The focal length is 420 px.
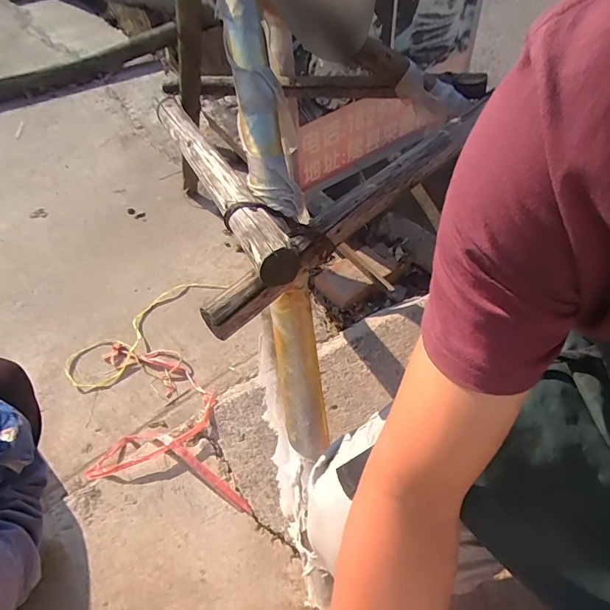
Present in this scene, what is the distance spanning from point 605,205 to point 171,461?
714 mm

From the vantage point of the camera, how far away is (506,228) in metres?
0.218

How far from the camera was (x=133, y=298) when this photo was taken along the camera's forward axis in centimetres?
102.5

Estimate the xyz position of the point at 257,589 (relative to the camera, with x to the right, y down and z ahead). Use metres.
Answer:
(-0.069, 0.412, 0.602)

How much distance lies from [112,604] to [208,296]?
24.54 inches

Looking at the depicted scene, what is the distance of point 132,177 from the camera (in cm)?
133.2

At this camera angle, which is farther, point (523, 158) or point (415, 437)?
point (415, 437)

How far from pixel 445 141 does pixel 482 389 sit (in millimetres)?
508

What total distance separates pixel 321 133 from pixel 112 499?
2.980ft

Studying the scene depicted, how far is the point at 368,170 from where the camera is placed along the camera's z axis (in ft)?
4.207

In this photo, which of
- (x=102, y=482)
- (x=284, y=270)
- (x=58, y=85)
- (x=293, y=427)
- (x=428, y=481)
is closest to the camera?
(x=428, y=481)

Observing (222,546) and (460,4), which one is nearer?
(222,546)

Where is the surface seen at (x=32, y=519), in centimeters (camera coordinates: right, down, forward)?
(-25.3, 19.9, 38.6)

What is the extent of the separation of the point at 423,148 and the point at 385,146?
0.655 meters

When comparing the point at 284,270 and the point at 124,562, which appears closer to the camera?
the point at 284,270

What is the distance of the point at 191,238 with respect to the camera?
3.817 ft

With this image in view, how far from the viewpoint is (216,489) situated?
2.240 ft

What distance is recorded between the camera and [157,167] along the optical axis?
4.481 feet

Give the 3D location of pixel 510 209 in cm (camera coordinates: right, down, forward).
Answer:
(10.6, -4.9, 21.4)

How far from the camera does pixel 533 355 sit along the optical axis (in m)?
0.252

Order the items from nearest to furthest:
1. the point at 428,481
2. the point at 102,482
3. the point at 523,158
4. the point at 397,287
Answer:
the point at 523,158, the point at 428,481, the point at 102,482, the point at 397,287

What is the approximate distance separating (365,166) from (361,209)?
757 mm

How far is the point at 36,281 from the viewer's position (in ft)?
3.524
